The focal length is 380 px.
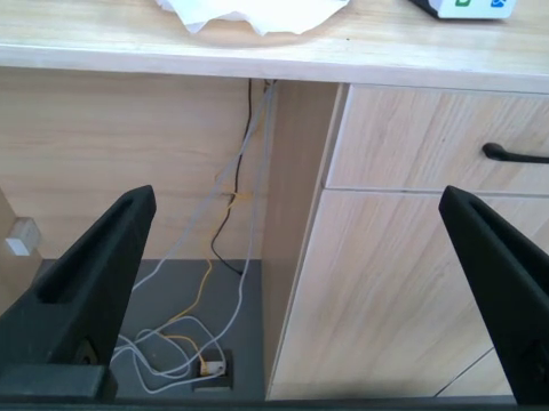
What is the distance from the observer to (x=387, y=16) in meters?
0.398

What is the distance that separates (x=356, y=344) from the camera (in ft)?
2.330

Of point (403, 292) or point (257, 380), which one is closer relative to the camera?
point (403, 292)

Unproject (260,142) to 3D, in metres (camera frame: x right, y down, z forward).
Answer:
(-0.038, -0.152, 0.919)

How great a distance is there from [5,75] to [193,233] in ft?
2.007

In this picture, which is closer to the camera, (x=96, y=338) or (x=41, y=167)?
(x=96, y=338)

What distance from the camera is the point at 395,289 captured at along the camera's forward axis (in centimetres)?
59.0

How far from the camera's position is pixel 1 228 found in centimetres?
99.6

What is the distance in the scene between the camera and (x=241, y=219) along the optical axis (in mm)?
1122

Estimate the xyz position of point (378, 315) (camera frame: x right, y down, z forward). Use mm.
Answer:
(176, 191, 642)

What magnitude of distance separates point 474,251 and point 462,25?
37.8 centimetres

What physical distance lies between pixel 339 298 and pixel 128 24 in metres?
0.466

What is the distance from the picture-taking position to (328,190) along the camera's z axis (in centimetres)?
44.9

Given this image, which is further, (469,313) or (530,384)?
(469,313)

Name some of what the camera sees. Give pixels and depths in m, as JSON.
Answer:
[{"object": "drawer handle", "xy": [542, 159], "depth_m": 0.413}]

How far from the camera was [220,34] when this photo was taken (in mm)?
347

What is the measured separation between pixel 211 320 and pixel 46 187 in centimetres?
59.0

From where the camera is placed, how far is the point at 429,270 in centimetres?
56.1
